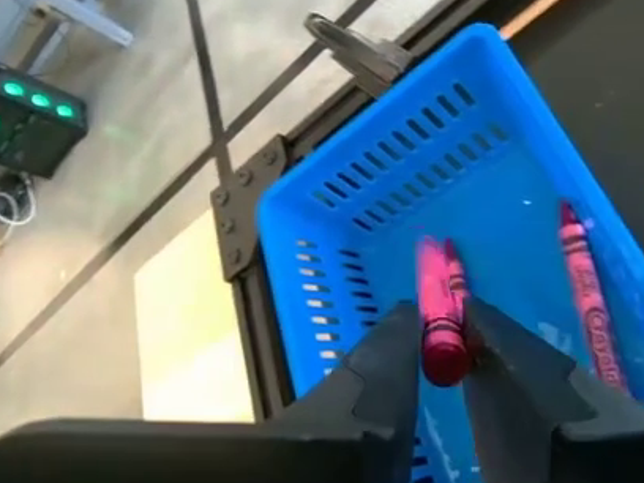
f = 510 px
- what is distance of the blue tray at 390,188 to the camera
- 8.6 inches.
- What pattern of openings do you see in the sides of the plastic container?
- Rows of narrow slots
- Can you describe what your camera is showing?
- My gripper is over a blue plastic basket with reddish-pink crayons, one of them at my fingertips, and a pale floor with dark lines is visible beyond.
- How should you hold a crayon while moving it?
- Grip it gently around the middle so it doesn't snap or slip.
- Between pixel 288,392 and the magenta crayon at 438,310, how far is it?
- 6.0 inches.
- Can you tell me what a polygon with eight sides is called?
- An octagon
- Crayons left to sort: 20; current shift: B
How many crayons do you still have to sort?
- I still have 20 crayons left to sort.
